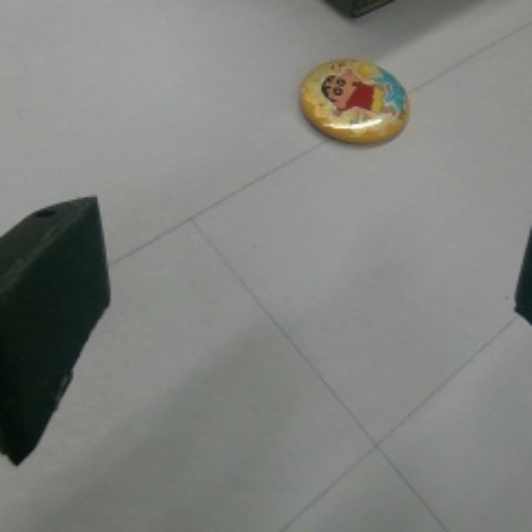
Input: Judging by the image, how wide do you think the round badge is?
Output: 0.042 m.
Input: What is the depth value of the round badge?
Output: 0.186 m.
